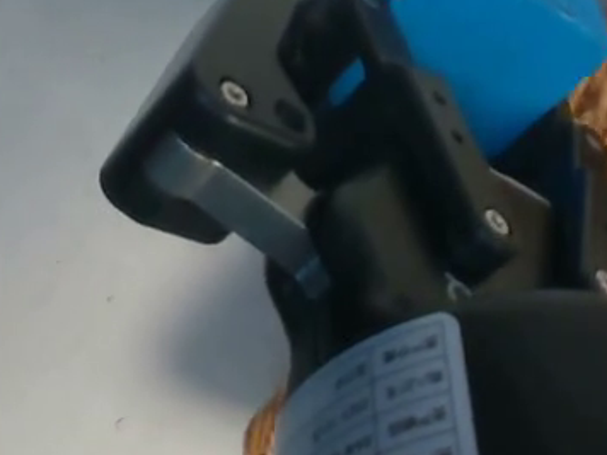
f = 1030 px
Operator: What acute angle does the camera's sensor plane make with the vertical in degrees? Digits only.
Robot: 50
